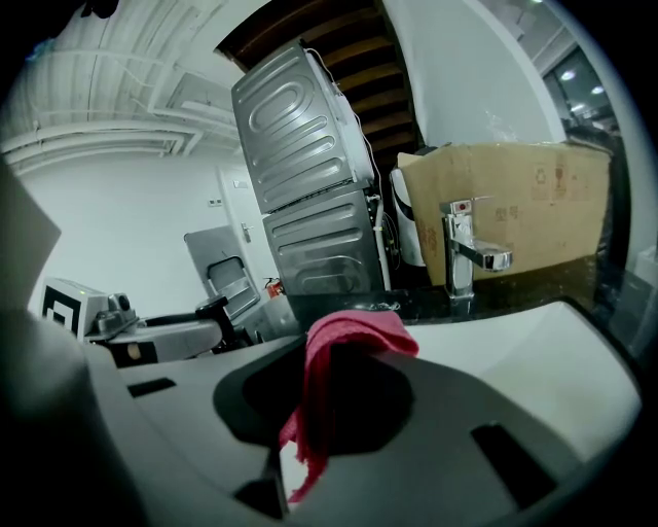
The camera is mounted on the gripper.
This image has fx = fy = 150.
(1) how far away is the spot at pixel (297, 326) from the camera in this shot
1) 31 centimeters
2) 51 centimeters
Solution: 1) 31 centimeters
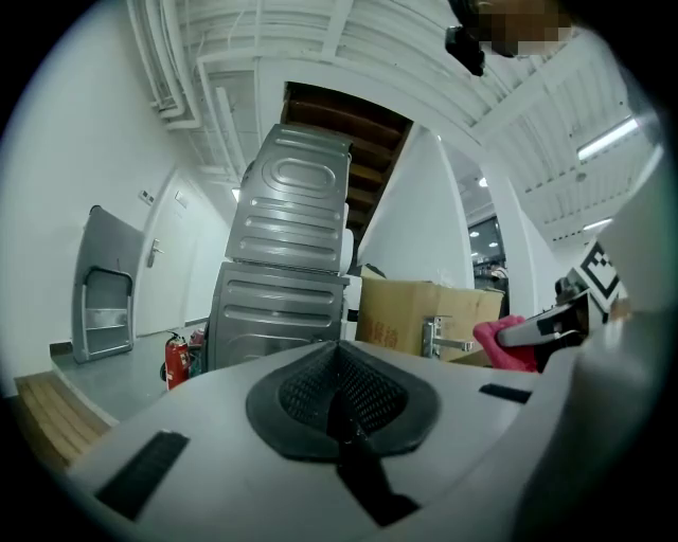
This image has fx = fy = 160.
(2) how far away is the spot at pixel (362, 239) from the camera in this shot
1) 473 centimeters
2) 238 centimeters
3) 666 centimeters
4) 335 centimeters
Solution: 2) 238 centimeters
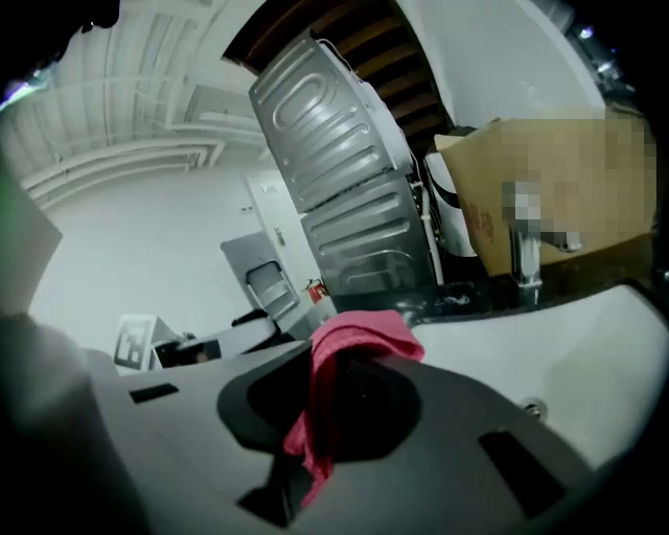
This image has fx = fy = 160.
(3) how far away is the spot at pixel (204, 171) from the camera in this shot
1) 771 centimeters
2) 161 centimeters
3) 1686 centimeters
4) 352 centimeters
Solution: 2) 161 centimeters
